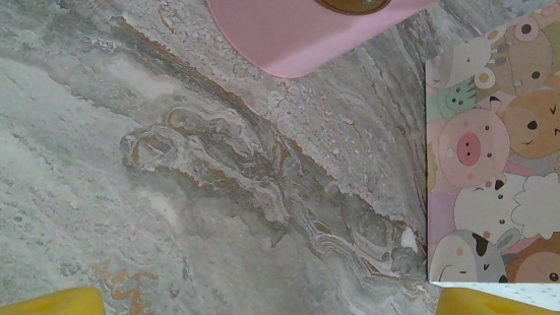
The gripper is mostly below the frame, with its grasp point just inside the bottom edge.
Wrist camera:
**Question:** How far is the pink cup from where the fingertips are (m)?
**Answer:** Looks like 0.164 metres.

**Question:** Would you say the cartoon-printed paper bag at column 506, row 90 is less than 0.7 metres from the gripper's fingertips?
**Answer:** yes

